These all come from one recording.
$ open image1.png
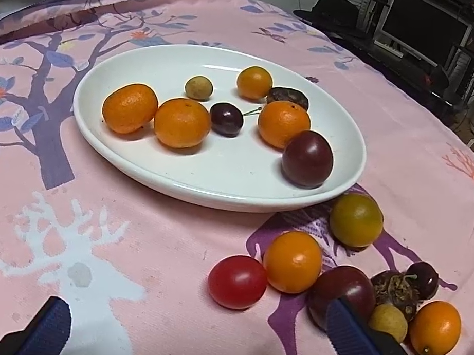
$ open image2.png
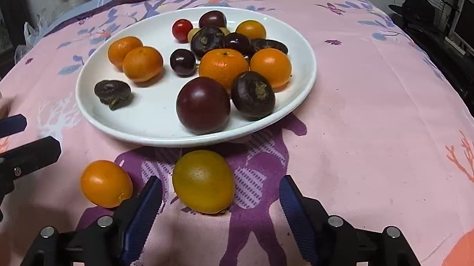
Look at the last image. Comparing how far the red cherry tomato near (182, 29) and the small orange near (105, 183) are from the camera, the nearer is the small orange.
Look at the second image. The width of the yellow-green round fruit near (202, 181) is 1.5 in.
